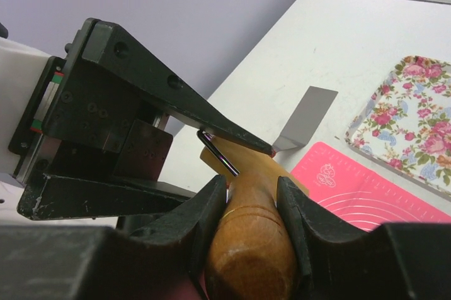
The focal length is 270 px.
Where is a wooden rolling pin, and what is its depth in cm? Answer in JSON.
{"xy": [250, 265], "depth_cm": 8.0}
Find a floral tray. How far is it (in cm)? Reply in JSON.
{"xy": [439, 124], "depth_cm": 43.4}
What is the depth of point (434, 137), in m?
0.43
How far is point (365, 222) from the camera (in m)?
0.42
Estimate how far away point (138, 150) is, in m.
0.18
